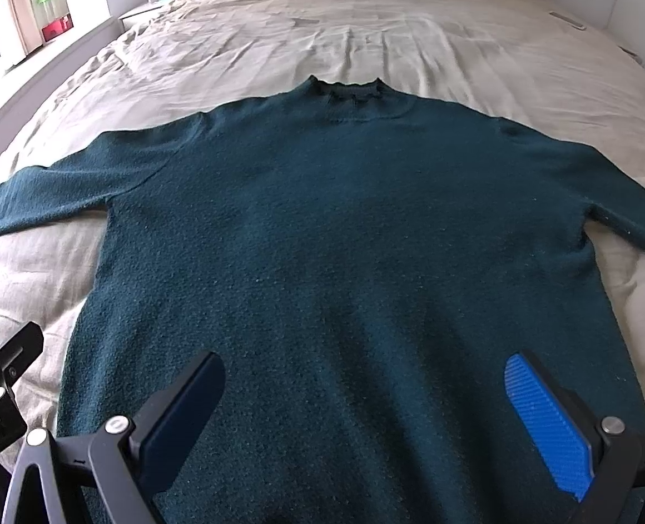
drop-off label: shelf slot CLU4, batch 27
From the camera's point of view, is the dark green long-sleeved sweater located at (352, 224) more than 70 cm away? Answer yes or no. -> No.
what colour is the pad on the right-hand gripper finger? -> Bright blue
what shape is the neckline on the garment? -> Rounded, high neck
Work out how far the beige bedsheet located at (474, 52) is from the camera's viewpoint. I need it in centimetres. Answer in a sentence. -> The z-distance from the camera to the beige bedsheet located at (474, 52) is 52.5 cm.
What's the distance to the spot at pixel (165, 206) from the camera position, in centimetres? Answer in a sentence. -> Along the camera's viewing axis, the spot at pixel (165, 206) is 31.1 cm out.
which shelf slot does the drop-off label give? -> The label gives shelf slot CLU4.
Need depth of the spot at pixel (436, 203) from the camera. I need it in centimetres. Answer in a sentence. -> The image puts the spot at pixel (436, 203) at a depth of 29.1 cm.
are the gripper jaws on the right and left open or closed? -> Open
